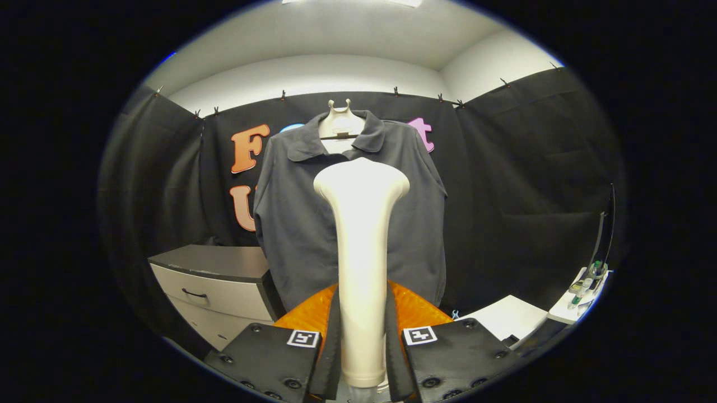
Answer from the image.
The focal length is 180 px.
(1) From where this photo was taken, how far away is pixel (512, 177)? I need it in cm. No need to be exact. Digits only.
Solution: 88
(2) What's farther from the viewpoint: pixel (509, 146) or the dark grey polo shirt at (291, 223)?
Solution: pixel (509, 146)
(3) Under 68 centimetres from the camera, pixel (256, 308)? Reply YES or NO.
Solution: YES
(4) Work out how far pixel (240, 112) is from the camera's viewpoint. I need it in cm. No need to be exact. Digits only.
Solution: 94
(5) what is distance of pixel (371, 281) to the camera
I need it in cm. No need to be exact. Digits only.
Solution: 11
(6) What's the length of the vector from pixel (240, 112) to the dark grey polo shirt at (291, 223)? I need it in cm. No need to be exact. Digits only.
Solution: 127
